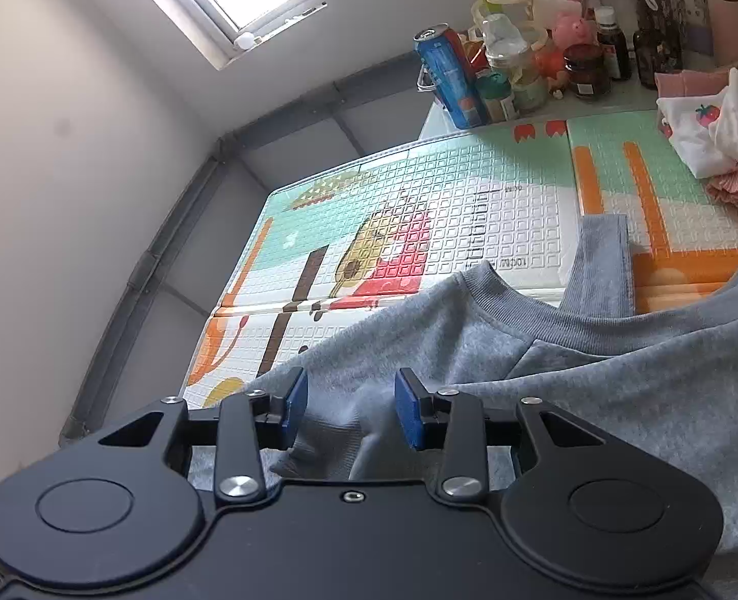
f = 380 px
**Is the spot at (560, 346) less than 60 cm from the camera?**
Yes

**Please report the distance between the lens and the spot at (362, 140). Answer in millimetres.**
Around 1516 mm

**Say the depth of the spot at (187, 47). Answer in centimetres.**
Around 129.8 cm

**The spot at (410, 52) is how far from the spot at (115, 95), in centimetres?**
Around 124.8 cm

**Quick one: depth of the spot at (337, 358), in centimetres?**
Around 39.9 cm

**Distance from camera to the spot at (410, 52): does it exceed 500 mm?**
Yes

